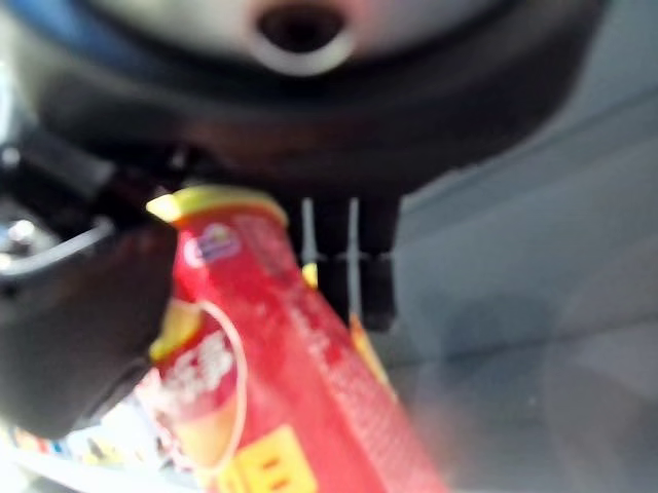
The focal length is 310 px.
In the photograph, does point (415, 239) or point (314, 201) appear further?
point (415, 239)

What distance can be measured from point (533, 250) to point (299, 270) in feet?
1.107

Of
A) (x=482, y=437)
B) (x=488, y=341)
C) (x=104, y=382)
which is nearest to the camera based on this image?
(x=104, y=382)

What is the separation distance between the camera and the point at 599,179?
0.952 ft

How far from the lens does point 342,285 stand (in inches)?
4.79

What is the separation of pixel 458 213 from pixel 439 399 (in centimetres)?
21.2

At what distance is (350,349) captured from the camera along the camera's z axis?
0.079m

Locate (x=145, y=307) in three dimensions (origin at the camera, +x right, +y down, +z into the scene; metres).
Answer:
(-0.040, 0.011, 0.067)

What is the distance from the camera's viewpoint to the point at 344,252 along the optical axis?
126 mm

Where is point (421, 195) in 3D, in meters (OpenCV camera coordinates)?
(0.116, -0.077, 0.388)

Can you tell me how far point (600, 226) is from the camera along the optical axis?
0.980 feet

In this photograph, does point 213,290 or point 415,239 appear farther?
point 415,239

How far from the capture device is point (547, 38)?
0.044m

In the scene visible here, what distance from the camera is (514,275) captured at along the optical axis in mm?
351

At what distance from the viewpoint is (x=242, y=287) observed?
75 mm

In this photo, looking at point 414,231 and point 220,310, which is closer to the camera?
point 220,310

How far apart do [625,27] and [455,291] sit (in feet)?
0.948

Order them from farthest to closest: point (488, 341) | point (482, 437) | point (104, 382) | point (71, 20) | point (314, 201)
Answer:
point (488, 341) → point (482, 437) → point (314, 201) → point (104, 382) → point (71, 20)

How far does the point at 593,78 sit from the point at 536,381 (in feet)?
0.913

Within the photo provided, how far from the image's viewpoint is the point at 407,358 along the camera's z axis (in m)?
0.461

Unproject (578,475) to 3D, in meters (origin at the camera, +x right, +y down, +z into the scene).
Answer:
(0.149, 0.131, 0.183)

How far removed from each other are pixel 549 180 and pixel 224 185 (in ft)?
1.130

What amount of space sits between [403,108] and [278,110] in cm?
2.0
